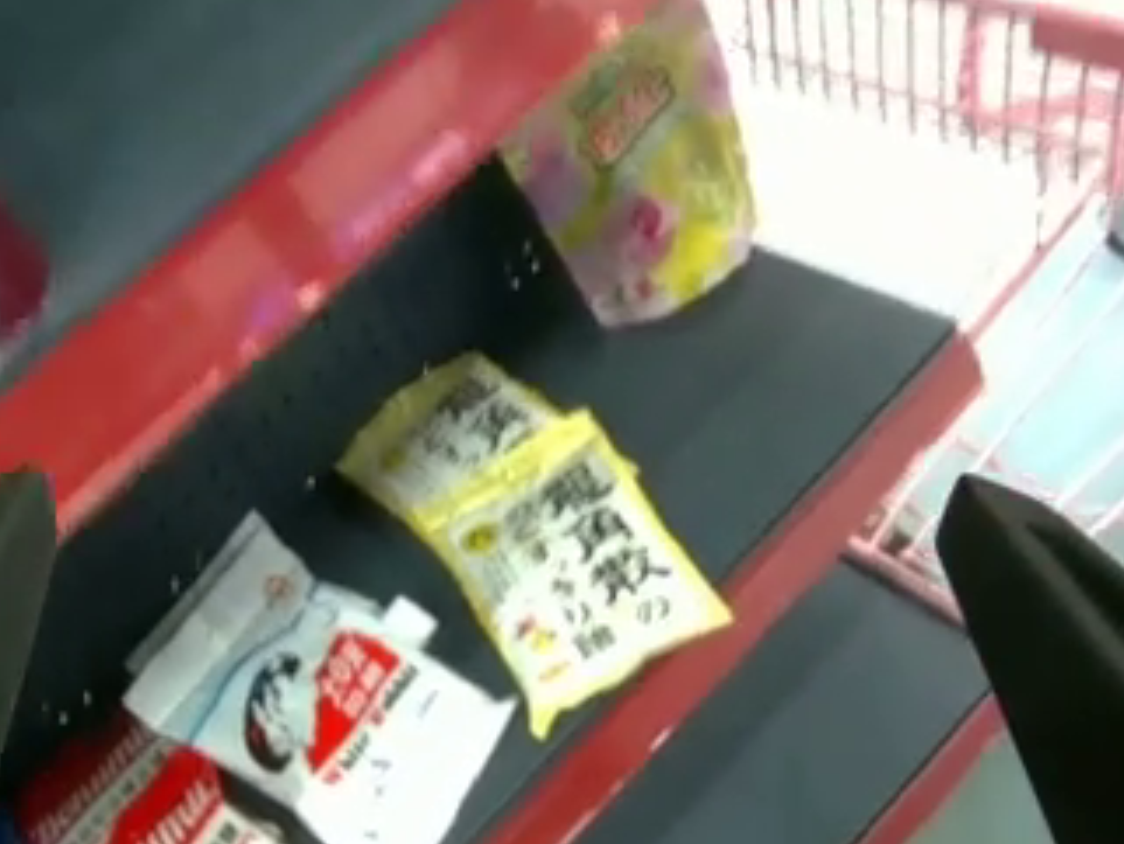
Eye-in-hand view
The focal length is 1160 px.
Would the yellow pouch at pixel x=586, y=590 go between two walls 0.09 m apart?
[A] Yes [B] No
[B] No

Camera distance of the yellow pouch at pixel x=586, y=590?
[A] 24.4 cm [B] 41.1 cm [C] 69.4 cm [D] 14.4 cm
[C] 69.4 cm

